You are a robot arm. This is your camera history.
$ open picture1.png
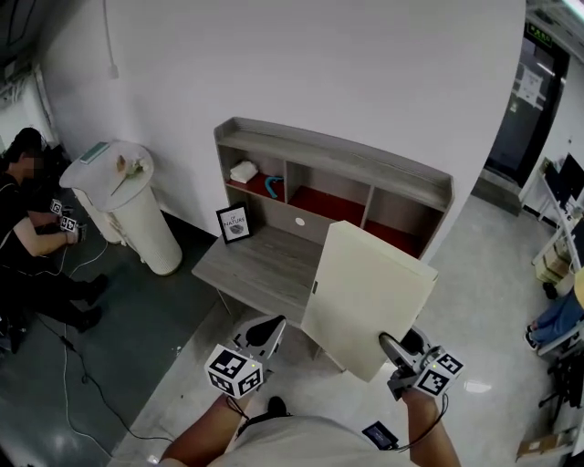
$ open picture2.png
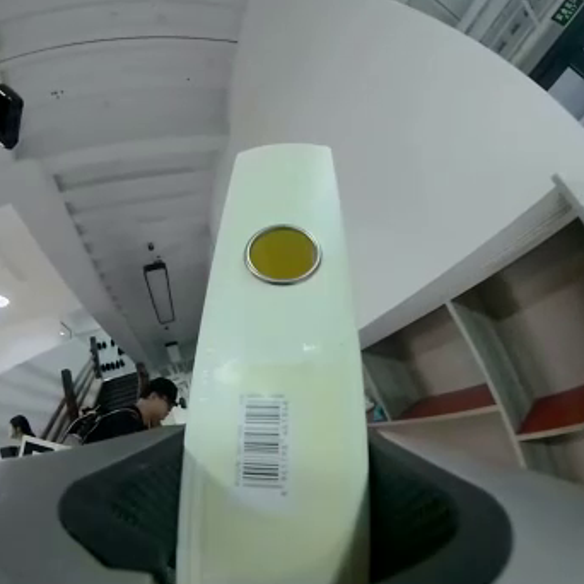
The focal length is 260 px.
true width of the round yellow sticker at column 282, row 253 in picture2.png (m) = 0.031
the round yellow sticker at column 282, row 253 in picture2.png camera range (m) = 0.103
